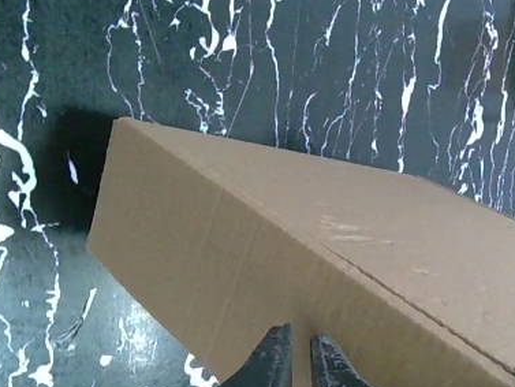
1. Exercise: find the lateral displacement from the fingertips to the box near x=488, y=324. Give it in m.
right by 0.049
